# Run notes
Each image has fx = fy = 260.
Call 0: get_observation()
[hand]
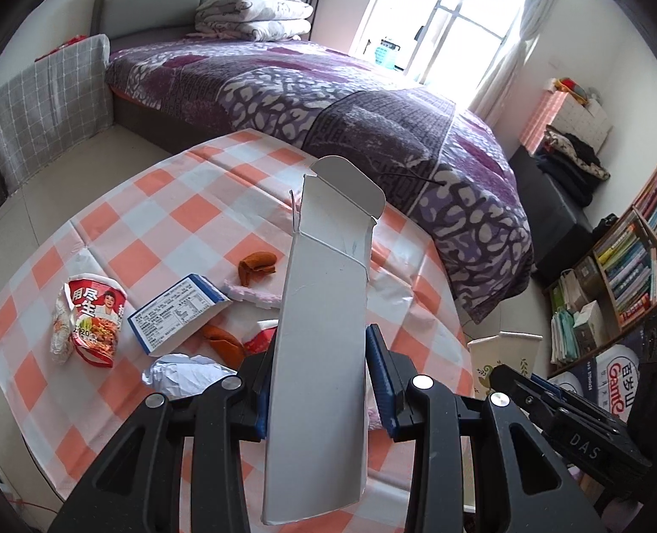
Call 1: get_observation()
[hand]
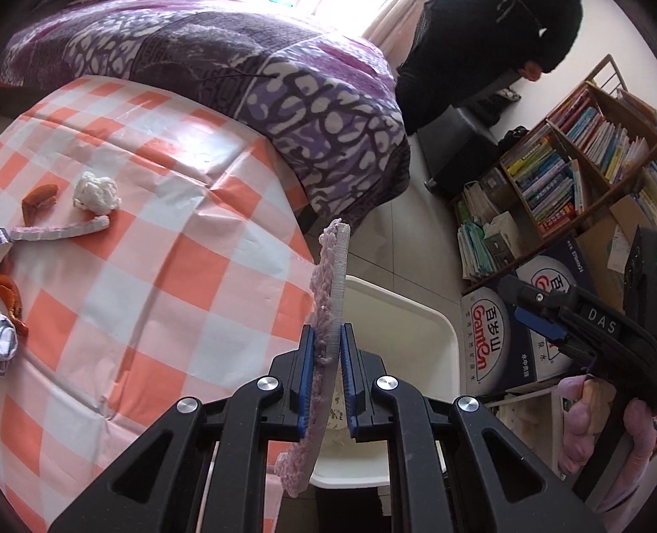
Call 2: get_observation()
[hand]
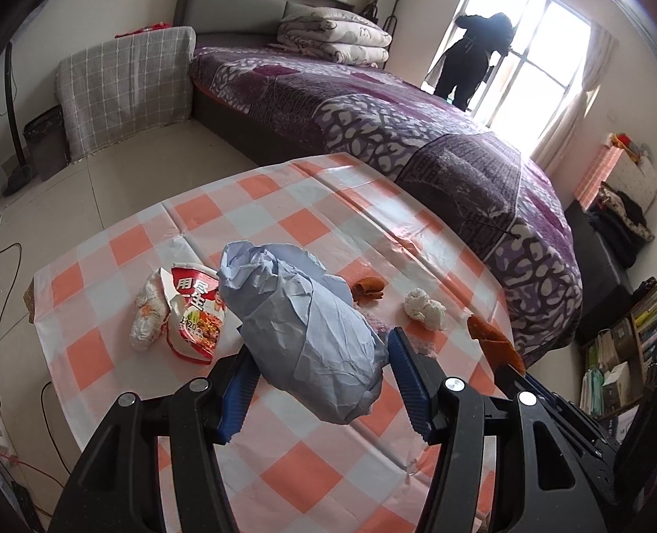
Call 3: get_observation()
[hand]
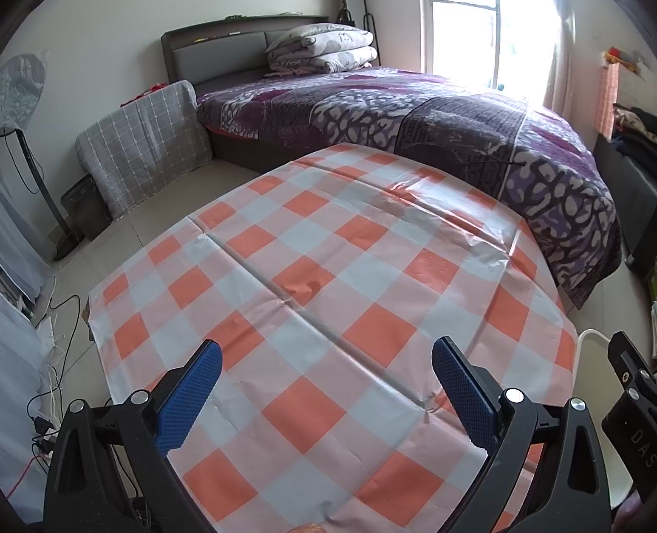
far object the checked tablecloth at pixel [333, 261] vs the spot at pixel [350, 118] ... spot at pixel [350, 118]
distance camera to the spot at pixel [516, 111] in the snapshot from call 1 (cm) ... 108.6
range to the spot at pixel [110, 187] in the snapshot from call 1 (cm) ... 17.4
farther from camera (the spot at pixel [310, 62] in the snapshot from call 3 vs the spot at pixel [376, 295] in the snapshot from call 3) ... spot at pixel [310, 62] in the snapshot from call 3
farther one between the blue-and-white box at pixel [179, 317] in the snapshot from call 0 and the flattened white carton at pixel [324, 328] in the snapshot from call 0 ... blue-and-white box
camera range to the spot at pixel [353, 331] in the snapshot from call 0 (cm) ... 10.6
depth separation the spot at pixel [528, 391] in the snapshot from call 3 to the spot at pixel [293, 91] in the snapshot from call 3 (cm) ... 64.0
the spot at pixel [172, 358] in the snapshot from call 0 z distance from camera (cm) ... 19.2
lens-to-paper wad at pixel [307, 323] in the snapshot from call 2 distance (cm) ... 9.3
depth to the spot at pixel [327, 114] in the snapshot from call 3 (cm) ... 64.1
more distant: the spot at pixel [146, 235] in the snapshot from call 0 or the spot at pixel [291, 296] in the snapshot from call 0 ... spot at pixel [146, 235] in the snapshot from call 0
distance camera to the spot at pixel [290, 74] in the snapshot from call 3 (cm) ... 145.4
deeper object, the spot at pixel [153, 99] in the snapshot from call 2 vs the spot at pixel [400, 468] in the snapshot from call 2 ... spot at pixel [153, 99] in the snapshot from call 2
